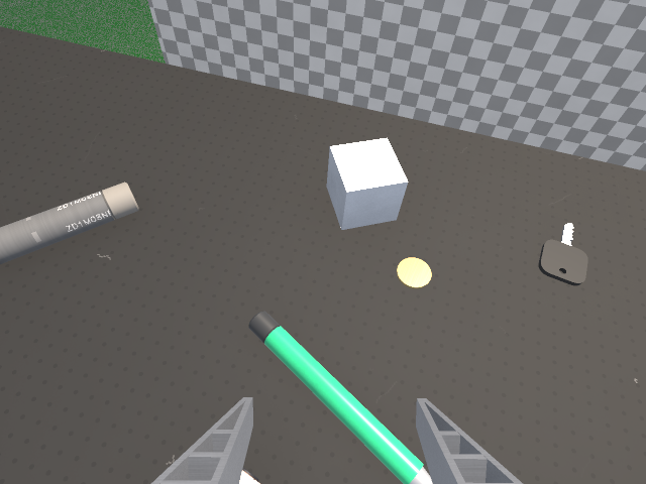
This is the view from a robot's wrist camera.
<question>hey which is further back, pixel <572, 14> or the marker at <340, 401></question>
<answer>Pixel <572, 14> is the more distant one.</answer>
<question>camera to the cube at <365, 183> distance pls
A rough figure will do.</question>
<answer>It's about 24 cm away.</answer>
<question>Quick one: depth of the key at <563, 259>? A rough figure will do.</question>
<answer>Somewhere near 26 cm.</answer>
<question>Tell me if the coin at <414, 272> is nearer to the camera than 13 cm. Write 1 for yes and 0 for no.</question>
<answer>0</answer>
